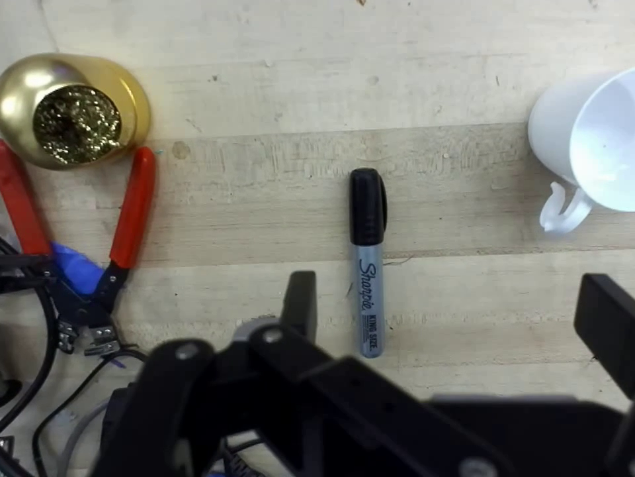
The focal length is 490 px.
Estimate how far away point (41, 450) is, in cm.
41.2
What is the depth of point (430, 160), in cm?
32.9
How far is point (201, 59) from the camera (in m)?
0.311
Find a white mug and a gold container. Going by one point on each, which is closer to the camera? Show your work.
White mug: at (623, 126), depth ≈ 31.0 cm
Gold container: at (71, 103), depth ≈ 26.7 cm
Compare the depths: 26.7 < 31.0
Answer: gold container
